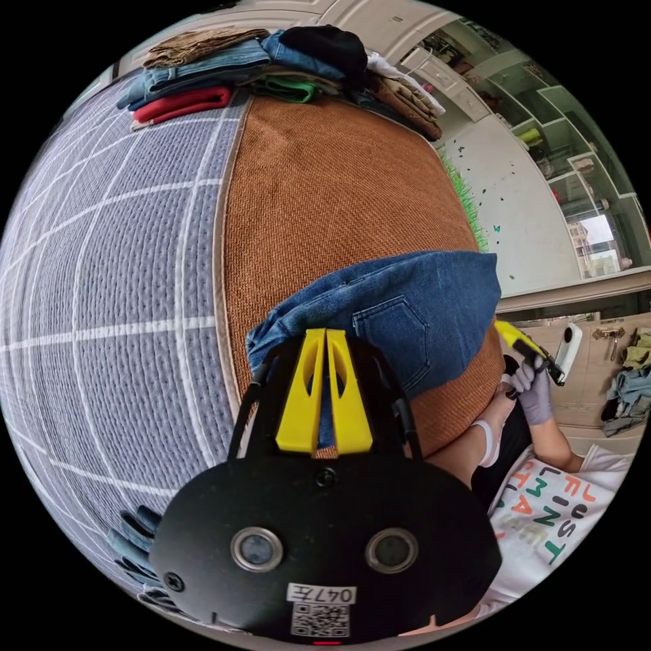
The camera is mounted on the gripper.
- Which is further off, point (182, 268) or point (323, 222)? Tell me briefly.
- The farther one is point (323, 222).
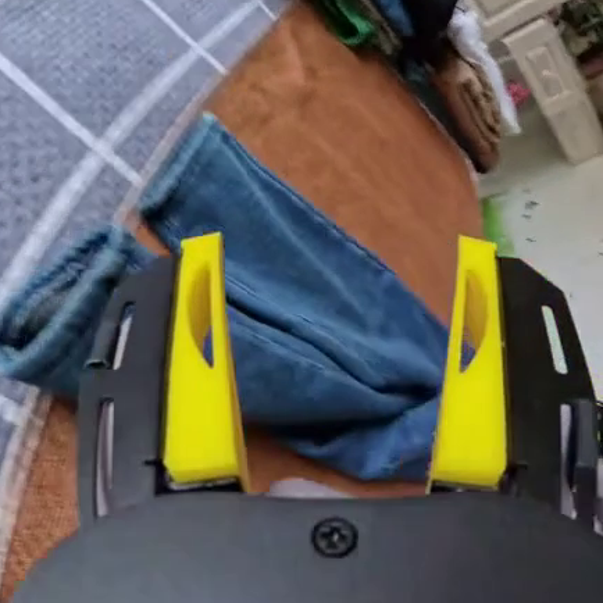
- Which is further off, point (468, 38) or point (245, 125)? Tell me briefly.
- The farther one is point (468, 38).
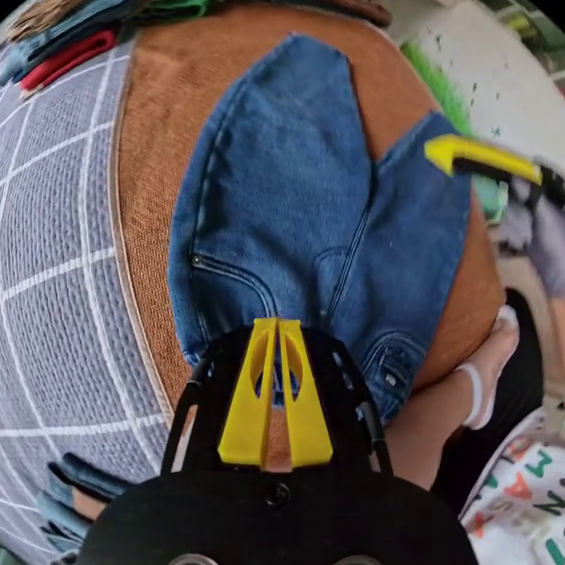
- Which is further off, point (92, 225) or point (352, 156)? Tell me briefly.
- The farther one is point (352, 156).
